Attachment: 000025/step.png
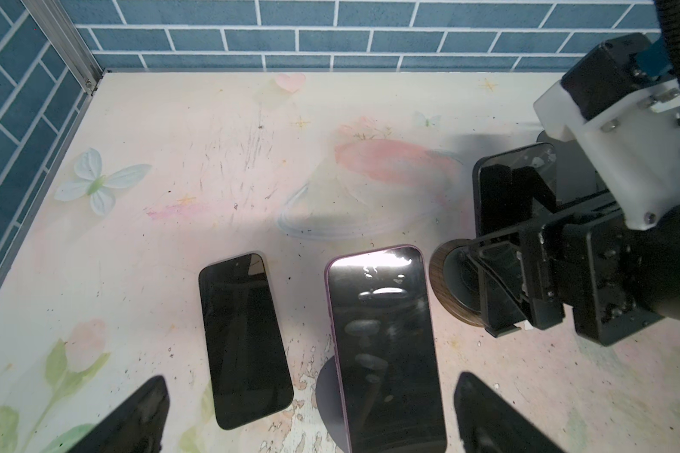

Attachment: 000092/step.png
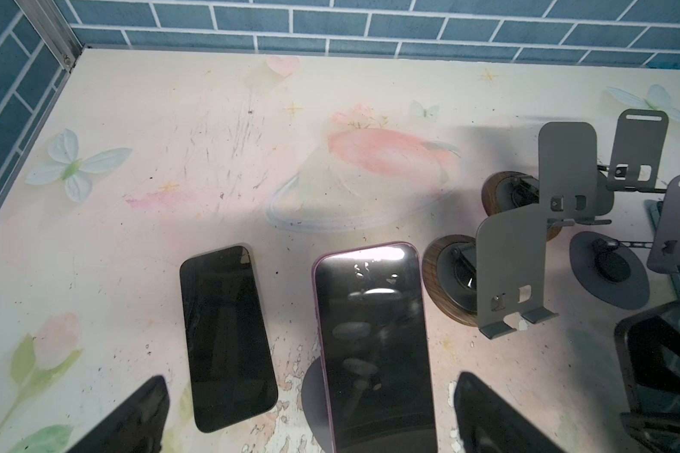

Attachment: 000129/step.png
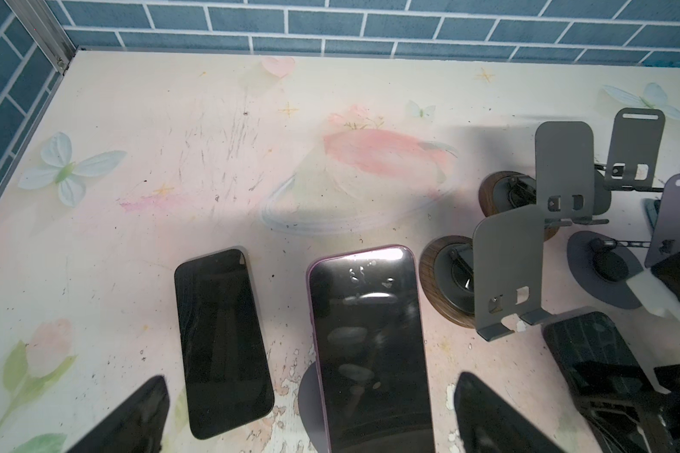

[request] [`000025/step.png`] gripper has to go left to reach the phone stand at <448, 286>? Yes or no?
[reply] No
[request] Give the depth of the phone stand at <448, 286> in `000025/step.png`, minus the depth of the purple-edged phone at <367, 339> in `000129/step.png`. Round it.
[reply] 13 cm
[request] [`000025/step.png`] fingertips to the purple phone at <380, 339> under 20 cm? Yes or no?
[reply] Yes
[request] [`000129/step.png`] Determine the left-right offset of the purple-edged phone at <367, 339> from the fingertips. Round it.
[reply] Right 4 cm
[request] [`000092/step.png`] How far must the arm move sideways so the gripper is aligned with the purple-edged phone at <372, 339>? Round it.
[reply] Right 4 cm
